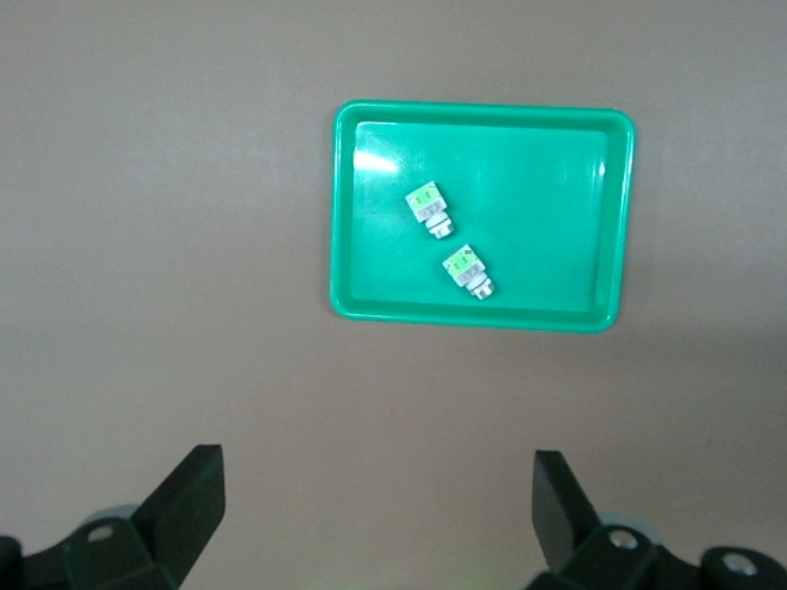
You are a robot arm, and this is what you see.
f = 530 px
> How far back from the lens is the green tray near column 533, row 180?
Roughly 62 cm from the viewpoint.
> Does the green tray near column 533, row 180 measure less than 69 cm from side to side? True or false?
true
